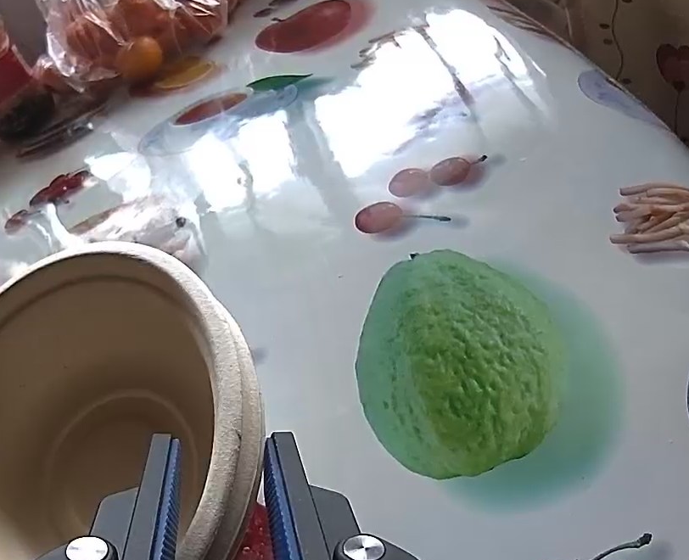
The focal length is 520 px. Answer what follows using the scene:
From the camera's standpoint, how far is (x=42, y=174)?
1.097 ft

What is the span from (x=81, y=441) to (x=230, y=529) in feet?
0.306

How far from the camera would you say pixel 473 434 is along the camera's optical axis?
15.9cm

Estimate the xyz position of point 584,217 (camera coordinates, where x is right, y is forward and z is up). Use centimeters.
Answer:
(10.0, 19.8, 2.6)

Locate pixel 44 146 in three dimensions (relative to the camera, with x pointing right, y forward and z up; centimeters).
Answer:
(-23.8, 36.6, 11.5)

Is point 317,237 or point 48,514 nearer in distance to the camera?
point 48,514

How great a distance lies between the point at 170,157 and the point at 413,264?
0.176 meters

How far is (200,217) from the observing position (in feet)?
0.840

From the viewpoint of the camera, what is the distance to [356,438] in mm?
167

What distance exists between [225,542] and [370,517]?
0.062 m

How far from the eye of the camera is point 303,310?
206 mm

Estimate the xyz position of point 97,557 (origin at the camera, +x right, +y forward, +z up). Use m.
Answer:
(-0.037, 0.066, -0.043)

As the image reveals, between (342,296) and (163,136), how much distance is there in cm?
19.2

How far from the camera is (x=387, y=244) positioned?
0.713 feet

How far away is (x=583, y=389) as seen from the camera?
0.157m

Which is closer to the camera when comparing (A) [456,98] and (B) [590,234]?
(B) [590,234]

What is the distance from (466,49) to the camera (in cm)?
29.2

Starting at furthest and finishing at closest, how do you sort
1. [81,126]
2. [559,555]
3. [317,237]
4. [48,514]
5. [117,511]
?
[81,126] → [317,237] → [48,514] → [559,555] → [117,511]

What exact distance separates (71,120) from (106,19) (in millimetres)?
93

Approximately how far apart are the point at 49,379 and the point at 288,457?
0.353 feet

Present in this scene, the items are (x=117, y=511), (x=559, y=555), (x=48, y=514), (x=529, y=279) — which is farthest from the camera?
(x=529, y=279)

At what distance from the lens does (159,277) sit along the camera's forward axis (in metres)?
0.143

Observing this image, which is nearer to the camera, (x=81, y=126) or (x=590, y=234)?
(x=590, y=234)
